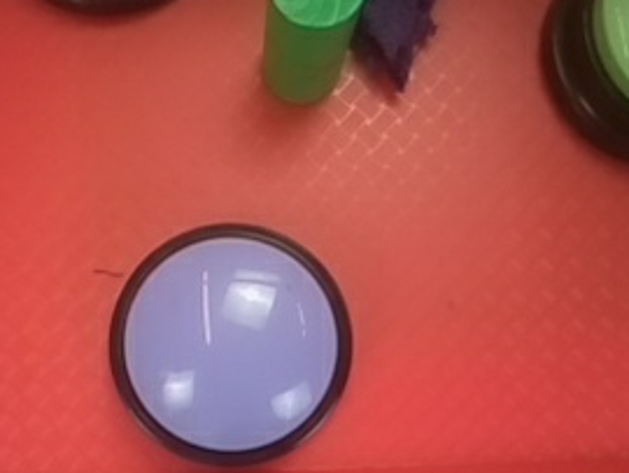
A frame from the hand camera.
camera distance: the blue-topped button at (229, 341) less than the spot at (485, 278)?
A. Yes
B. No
A
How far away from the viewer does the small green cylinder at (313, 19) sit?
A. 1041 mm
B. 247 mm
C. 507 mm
B
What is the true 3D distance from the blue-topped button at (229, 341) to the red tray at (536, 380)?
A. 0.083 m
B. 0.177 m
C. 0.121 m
C
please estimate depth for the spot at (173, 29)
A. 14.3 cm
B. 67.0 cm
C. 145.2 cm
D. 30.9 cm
D
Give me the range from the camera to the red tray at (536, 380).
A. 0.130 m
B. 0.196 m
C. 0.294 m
C
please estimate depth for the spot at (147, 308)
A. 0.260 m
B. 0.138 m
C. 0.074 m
A
